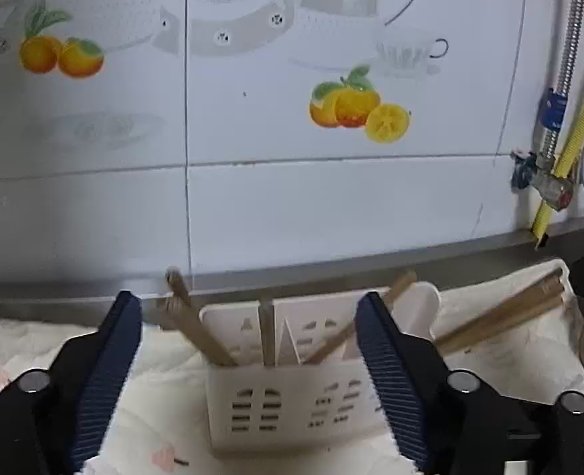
Which lies at the greater depth: the surface at (308, 456) or the white slotted utensil holder at (291, 384)?
Answer: the surface at (308, 456)
Can you see whether the surface at (191, 205) or the surface at (73, 175) is farther from the camera?
Answer: the surface at (191, 205)
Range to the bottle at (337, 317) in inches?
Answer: no bottle visible
The surface at (51, 76) vs the surface at (98, 429): is the first one nearer the camera? Return a boolean.
Answer: false
